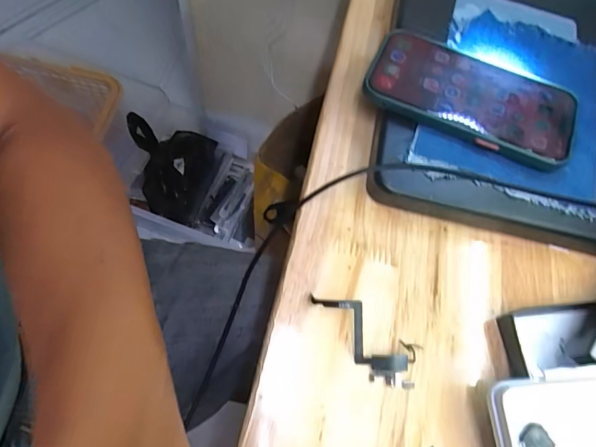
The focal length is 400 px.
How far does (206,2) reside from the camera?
84.8cm

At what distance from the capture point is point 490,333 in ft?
0.850

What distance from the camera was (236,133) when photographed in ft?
3.334

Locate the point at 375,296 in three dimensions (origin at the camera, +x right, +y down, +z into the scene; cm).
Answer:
(4.9, 4.6, 25.7)

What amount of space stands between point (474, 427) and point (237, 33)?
89.4 centimetres

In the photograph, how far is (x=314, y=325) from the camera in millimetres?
250

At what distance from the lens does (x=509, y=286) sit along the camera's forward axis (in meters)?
0.274

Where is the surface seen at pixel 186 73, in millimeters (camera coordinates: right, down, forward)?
(-328, -438, 1174)

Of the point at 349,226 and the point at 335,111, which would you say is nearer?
the point at 349,226

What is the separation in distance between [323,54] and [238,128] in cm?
28.5

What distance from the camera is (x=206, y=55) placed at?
1.045 meters

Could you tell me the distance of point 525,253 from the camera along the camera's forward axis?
28.5 centimetres

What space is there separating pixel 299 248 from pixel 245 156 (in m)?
0.833

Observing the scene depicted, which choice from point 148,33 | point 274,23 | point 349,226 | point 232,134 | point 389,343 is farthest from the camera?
point 148,33

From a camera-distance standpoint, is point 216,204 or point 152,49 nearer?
point 216,204

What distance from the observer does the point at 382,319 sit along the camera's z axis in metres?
0.252

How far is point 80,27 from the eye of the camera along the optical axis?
127.4cm

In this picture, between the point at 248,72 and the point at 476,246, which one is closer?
the point at 476,246

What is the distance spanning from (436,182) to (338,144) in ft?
0.258

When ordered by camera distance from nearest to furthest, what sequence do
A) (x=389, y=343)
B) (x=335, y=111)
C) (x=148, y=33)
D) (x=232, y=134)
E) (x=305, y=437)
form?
(x=305, y=437)
(x=389, y=343)
(x=335, y=111)
(x=232, y=134)
(x=148, y=33)

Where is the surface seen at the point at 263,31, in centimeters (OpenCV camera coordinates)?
(-7.3, -40.8, 85.5)

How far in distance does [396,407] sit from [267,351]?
81mm

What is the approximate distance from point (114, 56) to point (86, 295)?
1386 millimetres
